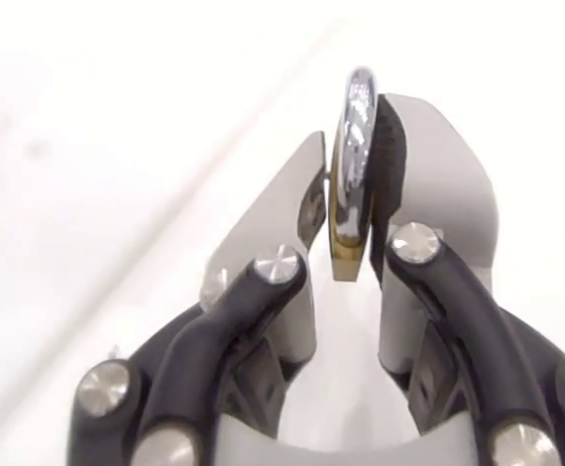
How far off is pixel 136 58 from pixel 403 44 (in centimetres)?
13.6

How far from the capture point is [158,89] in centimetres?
23.4

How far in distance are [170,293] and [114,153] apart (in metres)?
0.073

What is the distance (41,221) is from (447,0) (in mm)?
218

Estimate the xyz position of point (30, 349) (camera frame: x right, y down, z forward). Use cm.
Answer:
(-9.3, 4.2, 20.2)

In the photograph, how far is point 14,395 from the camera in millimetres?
197

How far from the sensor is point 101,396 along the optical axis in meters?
0.080

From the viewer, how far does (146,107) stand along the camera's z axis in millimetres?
231

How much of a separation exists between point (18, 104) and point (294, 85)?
0.451ft

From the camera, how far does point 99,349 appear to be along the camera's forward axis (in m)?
0.197

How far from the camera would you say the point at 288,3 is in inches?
9.46

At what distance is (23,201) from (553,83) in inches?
9.58

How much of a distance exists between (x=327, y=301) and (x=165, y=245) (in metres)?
0.070

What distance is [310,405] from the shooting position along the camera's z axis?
0.175 metres

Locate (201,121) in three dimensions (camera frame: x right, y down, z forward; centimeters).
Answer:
(-3.8, -5.2, 22.3)

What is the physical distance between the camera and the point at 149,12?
25.5cm

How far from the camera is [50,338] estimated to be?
202mm

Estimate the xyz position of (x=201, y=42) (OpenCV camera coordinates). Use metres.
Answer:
(-0.043, -0.098, 0.241)
